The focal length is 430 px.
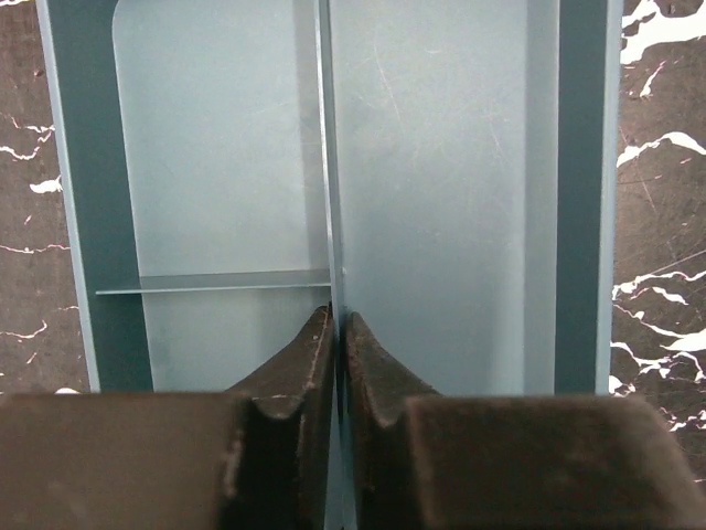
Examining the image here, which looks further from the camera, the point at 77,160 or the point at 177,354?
the point at 177,354

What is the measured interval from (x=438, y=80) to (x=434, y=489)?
0.439ft

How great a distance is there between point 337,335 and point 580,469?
0.100 m

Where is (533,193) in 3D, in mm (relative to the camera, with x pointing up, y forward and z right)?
(24, 140, 61)

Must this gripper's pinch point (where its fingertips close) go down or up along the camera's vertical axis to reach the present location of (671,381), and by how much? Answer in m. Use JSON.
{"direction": "down", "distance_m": 0.020}

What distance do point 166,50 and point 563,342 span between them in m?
0.164

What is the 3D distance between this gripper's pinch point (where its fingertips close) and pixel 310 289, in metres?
0.015

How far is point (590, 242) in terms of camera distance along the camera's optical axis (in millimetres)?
127

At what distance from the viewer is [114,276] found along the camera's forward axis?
144 millimetres

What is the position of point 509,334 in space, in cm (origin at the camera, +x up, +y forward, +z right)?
(-2.3, 14.8, 5.6)

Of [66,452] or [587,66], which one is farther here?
[587,66]

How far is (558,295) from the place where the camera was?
142 mm

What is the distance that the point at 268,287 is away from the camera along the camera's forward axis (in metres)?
0.151

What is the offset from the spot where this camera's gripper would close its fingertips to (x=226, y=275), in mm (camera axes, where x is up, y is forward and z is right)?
(16, 1, -39)

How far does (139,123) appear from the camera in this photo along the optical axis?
0.147 meters

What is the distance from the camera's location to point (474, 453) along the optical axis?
31 millimetres

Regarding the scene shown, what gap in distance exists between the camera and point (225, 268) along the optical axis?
5.99 inches

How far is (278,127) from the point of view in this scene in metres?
0.143

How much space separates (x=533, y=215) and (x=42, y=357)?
0.187 metres

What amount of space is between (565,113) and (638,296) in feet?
0.218

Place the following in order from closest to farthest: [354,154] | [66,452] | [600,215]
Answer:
[66,452], [600,215], [354,154]

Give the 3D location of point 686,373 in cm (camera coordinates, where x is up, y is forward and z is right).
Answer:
(-3.6, 14.7, 11.8)

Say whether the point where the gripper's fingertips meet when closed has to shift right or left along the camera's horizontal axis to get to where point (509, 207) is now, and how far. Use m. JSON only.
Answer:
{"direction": "right", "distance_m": 0.055}

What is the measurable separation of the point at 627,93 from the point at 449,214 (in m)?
0.067

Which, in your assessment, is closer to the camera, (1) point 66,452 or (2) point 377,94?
(1) point 66,452

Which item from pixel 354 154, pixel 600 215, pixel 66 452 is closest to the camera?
pixel 66 452

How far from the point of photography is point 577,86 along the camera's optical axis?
0.417 ft
